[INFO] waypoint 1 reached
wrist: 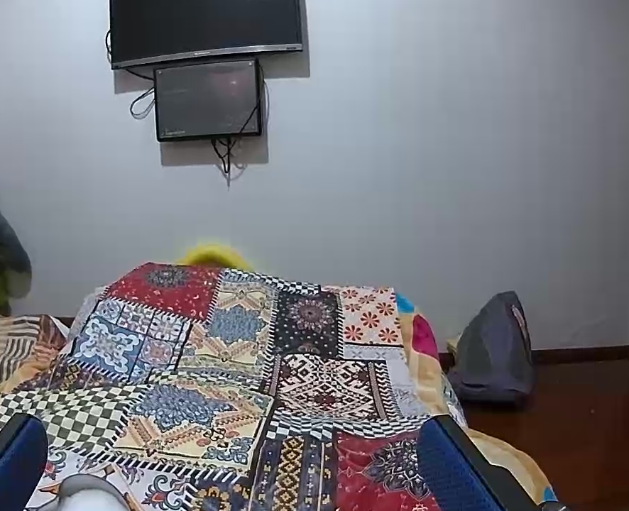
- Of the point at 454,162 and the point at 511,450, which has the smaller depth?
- the point at 511,450
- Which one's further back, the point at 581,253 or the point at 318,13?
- the point at 581,253
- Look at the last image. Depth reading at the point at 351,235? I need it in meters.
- about 1.67 m
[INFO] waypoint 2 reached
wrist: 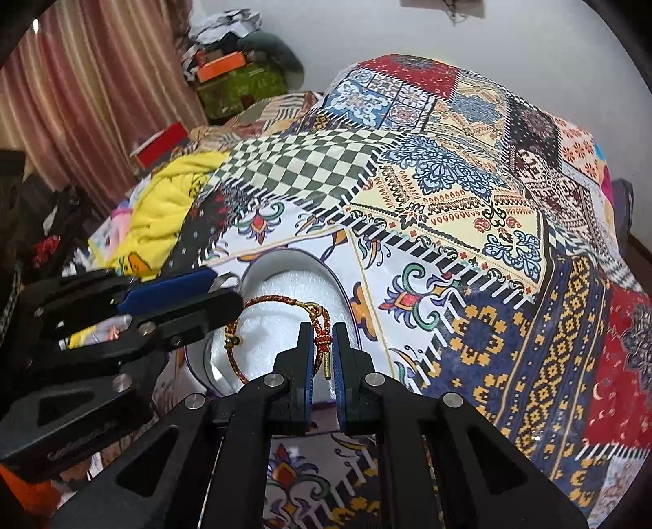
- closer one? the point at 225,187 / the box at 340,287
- the box at 340,287
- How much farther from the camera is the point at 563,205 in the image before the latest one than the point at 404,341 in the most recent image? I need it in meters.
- 1.49 m
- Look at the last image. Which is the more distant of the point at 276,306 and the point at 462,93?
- the point at 462,93
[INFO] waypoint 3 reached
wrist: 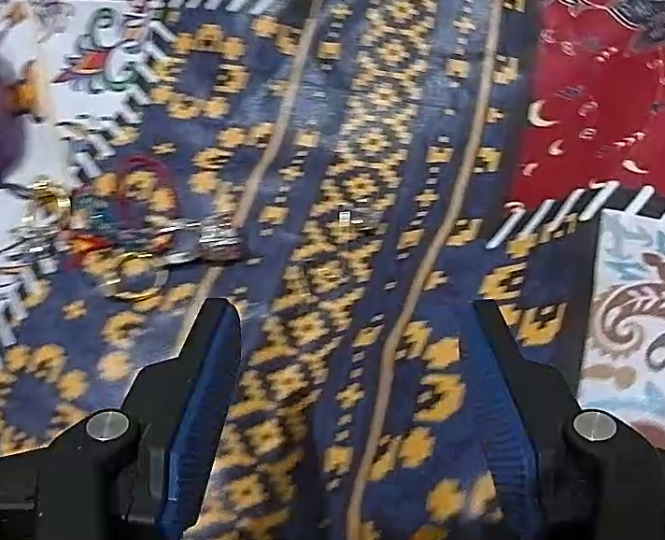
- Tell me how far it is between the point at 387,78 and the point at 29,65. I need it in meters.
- about 0.17 m
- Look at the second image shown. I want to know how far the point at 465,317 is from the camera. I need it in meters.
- about 0.15 m
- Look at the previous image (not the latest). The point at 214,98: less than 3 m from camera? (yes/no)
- yes
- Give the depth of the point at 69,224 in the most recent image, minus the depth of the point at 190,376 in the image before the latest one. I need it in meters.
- 0.05 m
